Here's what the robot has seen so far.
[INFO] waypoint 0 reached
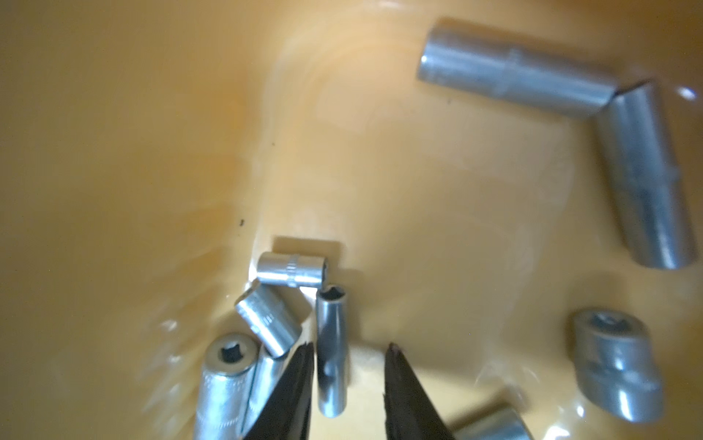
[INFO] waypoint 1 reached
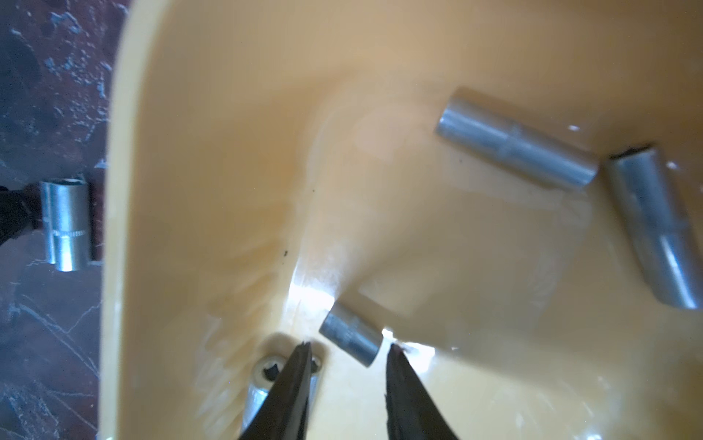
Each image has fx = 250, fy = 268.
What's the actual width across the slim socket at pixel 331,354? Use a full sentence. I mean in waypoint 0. Side to side, the width of the slim socket at pixel 331,354 is about 12 millimetres.
